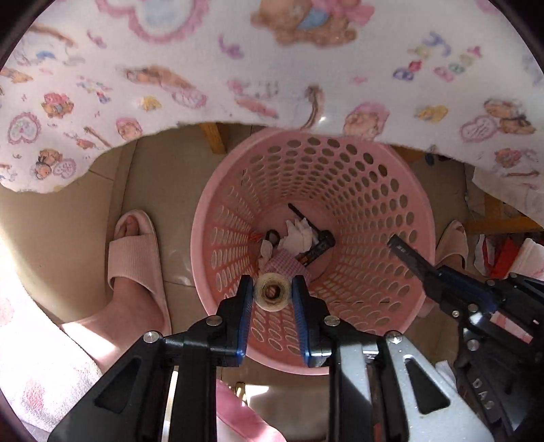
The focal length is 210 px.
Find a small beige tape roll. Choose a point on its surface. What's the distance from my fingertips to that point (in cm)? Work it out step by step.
Where the fingertips would meet: at (270, 281), depth ≈ 13.1 cm
Small beige tape roll: at (272, 287), depth ≈ 11.8 cm
Forward = object depth - fingertip depth = 11.8 - 13.1 = -1.3 cm
Right of the fingertips ≈ 0.2 cm
Down from the fingertips ≈ 0.0 cm
Distance = √(forward² + right² + down²) = √((-1.3)² + 0.2² + 0.0²) = 1.3 cm
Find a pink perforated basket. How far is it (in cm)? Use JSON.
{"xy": [352, 186], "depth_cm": 26.7}
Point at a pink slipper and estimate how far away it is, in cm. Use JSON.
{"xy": [133, 258], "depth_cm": 30.1}
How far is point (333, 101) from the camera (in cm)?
7.6
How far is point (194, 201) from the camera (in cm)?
36.8
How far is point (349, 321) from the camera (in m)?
0.230
